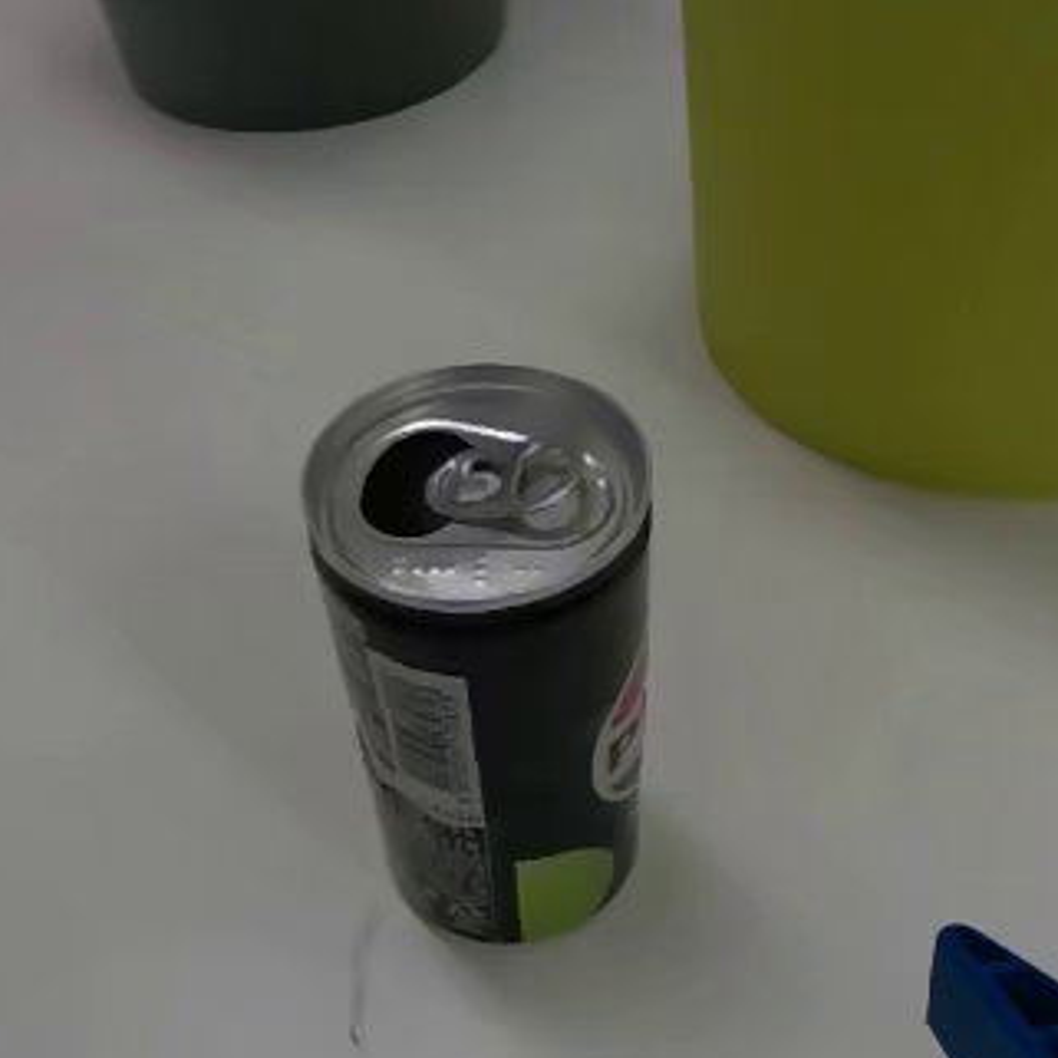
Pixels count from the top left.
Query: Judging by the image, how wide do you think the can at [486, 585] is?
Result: Looks like 4.7 centimeters.
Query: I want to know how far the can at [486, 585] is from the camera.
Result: Around 18.1 centimeters.
